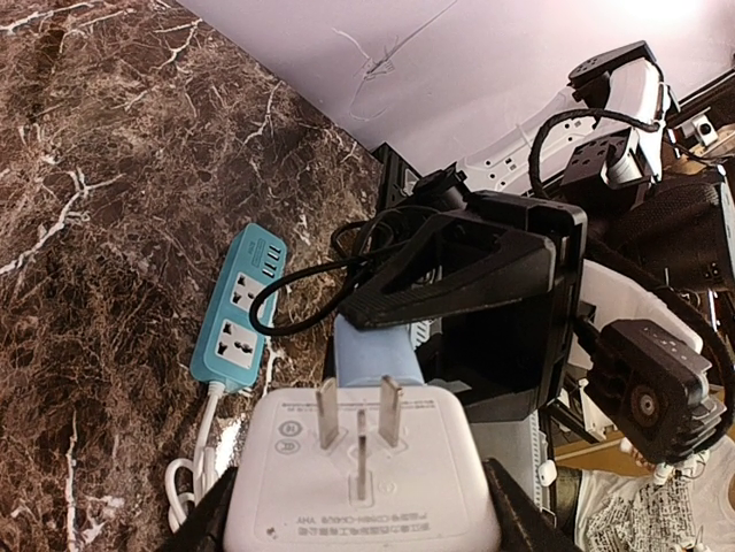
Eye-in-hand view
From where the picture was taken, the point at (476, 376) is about 6.8 in away.
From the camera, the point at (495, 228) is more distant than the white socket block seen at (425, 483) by 3.0 in.
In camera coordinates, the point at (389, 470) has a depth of 3.1 in.
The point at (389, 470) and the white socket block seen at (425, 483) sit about 0.3 in from each other.
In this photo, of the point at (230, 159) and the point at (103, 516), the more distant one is the point at (230, 159).
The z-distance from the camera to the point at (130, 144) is 13.3 in.
